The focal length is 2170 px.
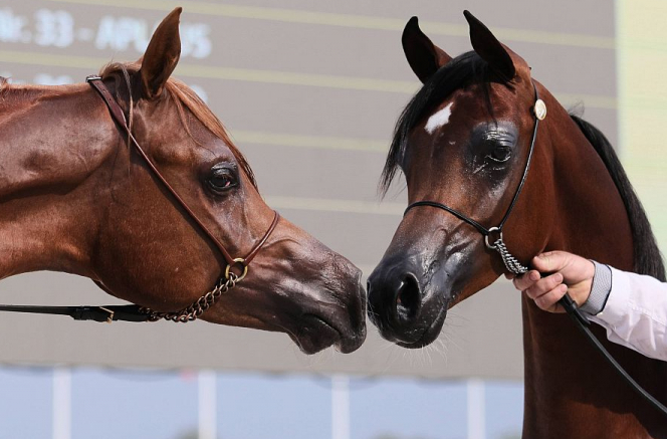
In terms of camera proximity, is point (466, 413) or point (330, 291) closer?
point (330, 291)

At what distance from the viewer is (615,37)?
9.03m

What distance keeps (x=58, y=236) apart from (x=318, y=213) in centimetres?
442

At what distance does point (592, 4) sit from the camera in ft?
29.8

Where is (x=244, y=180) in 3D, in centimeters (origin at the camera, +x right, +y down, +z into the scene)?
(-17, -7, 408)

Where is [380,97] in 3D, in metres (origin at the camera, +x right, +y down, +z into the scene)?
(0.18, -0.48, 8.50)

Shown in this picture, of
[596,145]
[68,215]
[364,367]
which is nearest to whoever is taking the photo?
[68,215]

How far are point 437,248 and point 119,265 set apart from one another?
591 millimetres

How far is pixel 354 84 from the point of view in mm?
8436

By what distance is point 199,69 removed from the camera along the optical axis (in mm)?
8090

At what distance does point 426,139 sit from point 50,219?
2.85 feet

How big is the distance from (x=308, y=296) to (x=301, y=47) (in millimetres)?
4361

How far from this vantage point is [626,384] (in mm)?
4125

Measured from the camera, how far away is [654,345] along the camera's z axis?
3.89 m

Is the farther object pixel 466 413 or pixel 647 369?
pixel 466 413

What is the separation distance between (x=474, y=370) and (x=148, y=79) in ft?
15.6

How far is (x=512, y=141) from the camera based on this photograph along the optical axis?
417cm

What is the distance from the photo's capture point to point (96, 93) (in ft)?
12.9

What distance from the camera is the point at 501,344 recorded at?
28.1 ft

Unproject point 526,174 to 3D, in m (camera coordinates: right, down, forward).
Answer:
(0.37, -0.09, 4.16)

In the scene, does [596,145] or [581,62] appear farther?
[581,62]

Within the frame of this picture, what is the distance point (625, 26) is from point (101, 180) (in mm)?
5518

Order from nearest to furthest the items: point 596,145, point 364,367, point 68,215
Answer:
point 68,215 → point 596,145 → point 364,367
